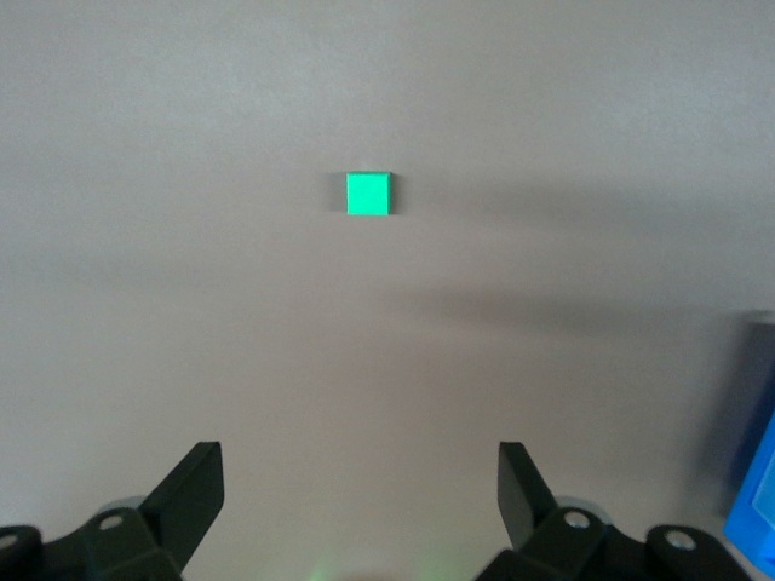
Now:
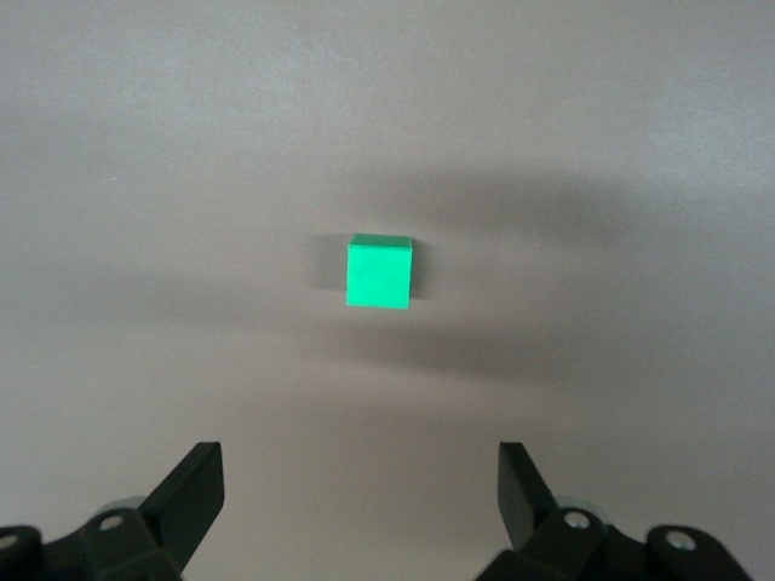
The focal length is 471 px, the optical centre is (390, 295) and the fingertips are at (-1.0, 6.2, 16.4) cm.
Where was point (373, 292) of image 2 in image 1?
[365, 204]
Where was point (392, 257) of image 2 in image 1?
[375, 179]
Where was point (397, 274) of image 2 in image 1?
[379, 191]
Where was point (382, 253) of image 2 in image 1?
[368, 177]
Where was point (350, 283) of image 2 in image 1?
[349, 200]
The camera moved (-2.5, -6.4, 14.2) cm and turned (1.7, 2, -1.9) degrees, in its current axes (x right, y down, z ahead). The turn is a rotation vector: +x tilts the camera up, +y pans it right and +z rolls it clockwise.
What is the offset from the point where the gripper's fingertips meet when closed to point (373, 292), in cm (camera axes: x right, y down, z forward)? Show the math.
Same point in image 1: (365, 204)
Lens distortion: small
With the camera's turn undone = (365, 204) rotated by (-1.7, -2, 1.9) degrees = (351, 217)
Disparity in y = 217 - 292 = -75 px
Pixels from centre = 217 - 295 = -78 px
Depth = (focal length * move down - pixels from centre * move ahead) / disparity = (471 * (-6.4) - (-78) * 14.2) / (-75) = (-3014.4 - (-1107.6)) / (-75) = -1906.8 / (-75) = 25.4 cm
Right of the camera = (x - centre x) * depth / focal length = (373 - 390) * 25.4 / 471 = -0.9 cm
Down from the camera = (y - centre y) * depth / focal length = (292 - 295) * 25.4 / 471 = -0.2 cm
Offset = (right, down, depth) - fingertips = (-0.9, -0.2, 25.4) - (-1.0, 6.2, 16.4) = (0.1, -6.4, 9.0) cm
Between the fingers? no
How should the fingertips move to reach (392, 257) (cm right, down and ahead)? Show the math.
Same point in image 1: (375, 179)
Lens distortion: small
With the camera's turn undone = (375, 179) rotated by (-1.7, -2, 1.9) degrees = (362, 193)
Disparity in y = 193 - 257 = -64 px
Pixels from centre = 193 - 295 = -102 px
Depth = (focal length * move down - pixels from centre * move ahead) / disparity = (471 * (-6.4) - (-102) * 14.2) / (-64) = (-3014.4 - (-1448.4)) / (-64) = -1566 / (-64) = 24.5 cm
Right of the camera = (x - centre x) * depth / focal length = (392 - 390) * 24.5 / 471 = 0.1 cm
Down from the camera = (y - centre y) * depth / focal length = (257 - 295) * 24.5 / 471 = -2.0 cm
Offset = (right, down, depth) - fingertips = (0.1, -2.0, 24.5) - (-1.0, 6.2, 16.4) = (1.1, -8.2, 8.1) cm
Between the fingers? no
